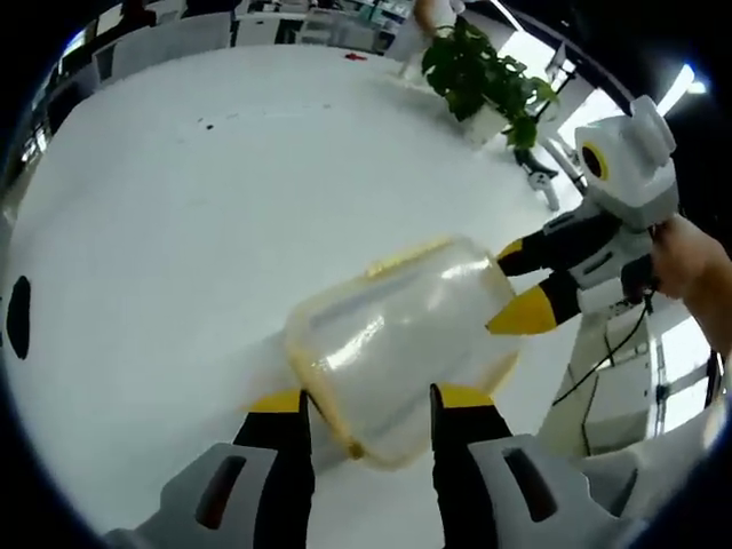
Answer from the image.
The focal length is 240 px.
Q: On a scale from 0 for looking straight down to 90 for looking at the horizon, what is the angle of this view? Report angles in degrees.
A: 33 degrees
